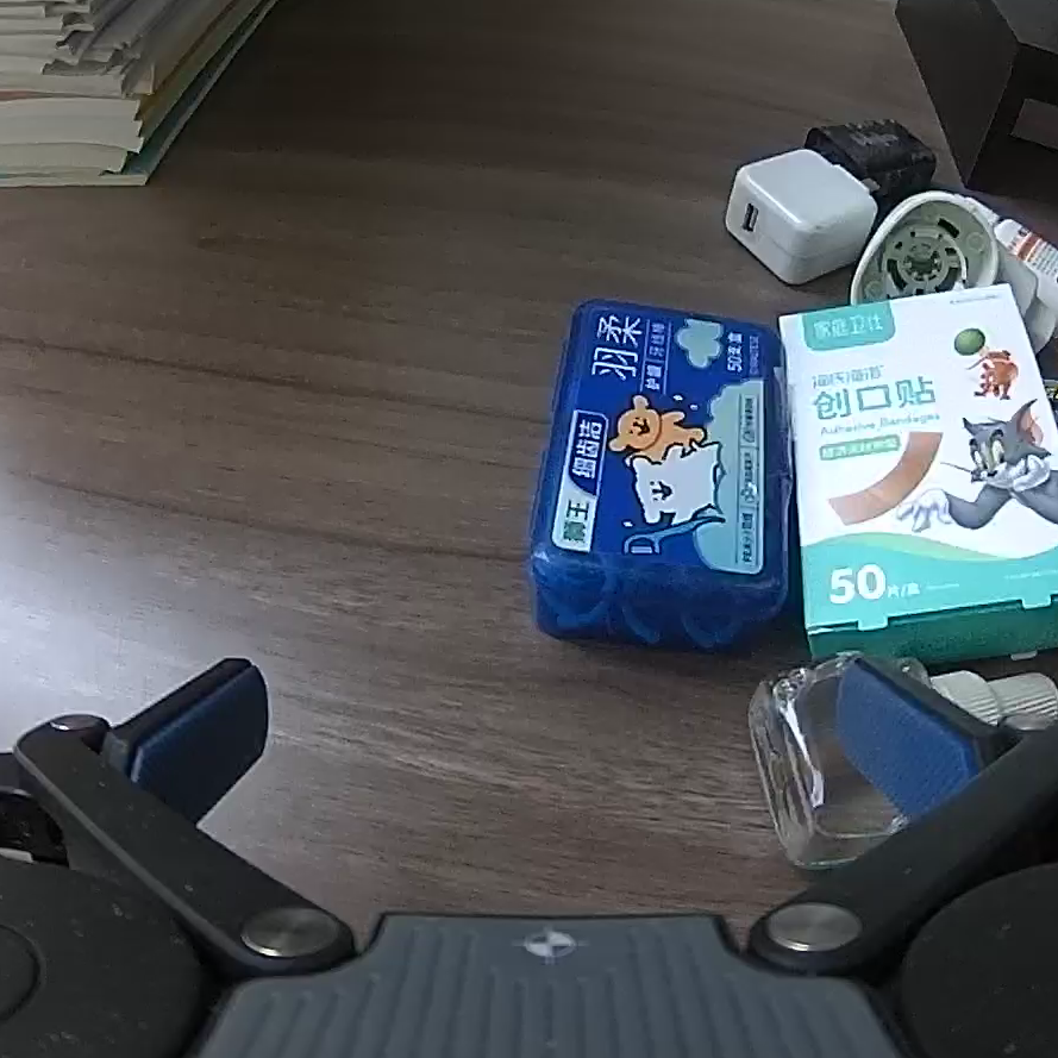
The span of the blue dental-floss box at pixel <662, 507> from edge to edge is 60 mm.
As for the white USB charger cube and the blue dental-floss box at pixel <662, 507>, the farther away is the white USB charger cube.
